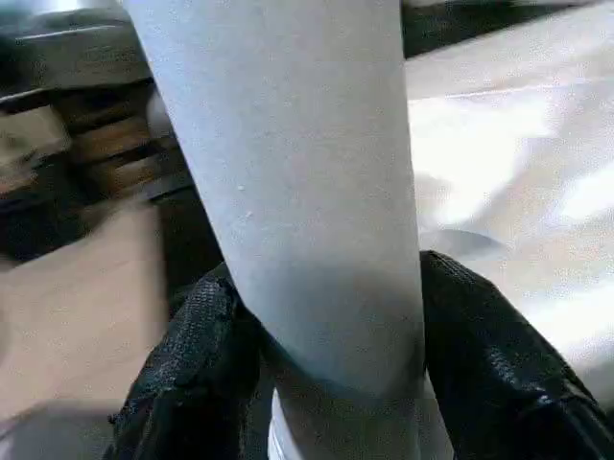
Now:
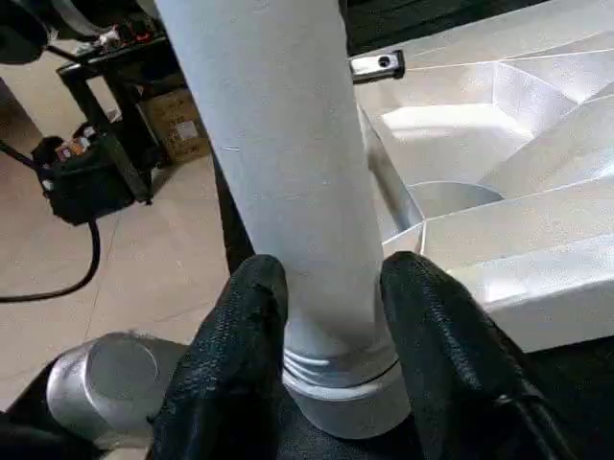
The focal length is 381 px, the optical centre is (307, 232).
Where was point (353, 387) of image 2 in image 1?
out of view
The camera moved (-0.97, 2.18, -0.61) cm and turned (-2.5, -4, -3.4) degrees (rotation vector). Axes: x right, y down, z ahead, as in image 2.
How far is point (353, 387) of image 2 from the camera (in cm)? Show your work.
In image 1: out of view, so can't triangulate
Depth ≈ 13.1 cm
